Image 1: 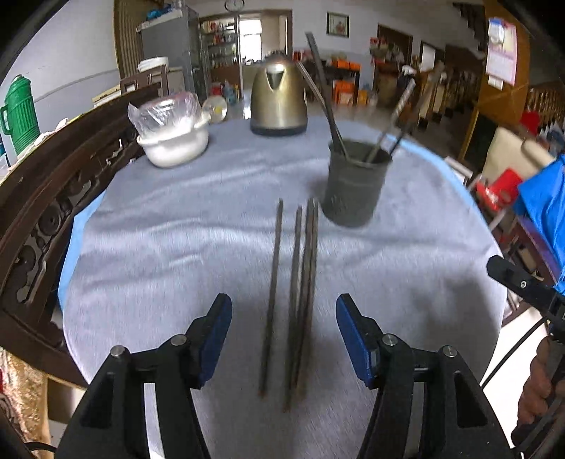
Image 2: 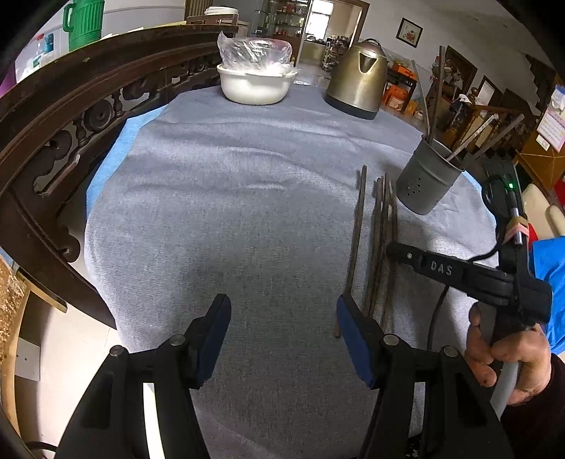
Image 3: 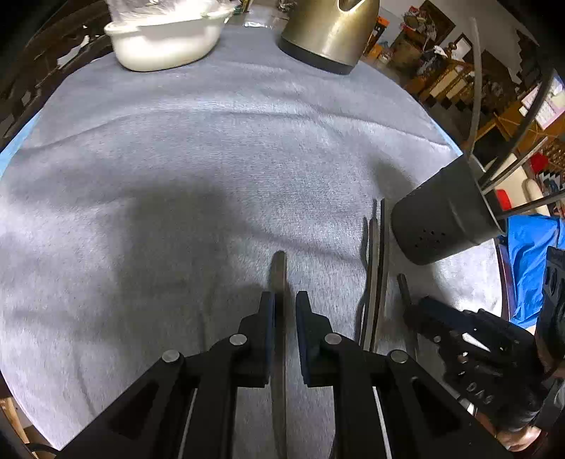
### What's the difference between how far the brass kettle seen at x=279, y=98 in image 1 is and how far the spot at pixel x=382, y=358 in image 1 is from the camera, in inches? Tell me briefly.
14 inches, approximately.

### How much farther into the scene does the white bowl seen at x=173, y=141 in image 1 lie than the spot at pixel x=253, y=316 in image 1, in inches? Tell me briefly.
by 6 inches

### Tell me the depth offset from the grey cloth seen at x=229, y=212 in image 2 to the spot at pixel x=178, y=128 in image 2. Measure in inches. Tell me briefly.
It's 3 inches deeper.

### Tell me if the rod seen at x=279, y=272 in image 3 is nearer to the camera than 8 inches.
Yes

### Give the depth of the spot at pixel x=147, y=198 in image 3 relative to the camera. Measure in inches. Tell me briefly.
It's about 5 inches away.

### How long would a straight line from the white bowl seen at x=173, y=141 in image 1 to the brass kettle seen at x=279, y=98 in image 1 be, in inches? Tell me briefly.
It comes to 10 inches.

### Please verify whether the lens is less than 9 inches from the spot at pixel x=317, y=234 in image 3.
Yes

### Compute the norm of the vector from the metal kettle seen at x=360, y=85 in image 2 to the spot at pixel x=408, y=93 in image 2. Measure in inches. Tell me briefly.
My estimate is 153 inches.

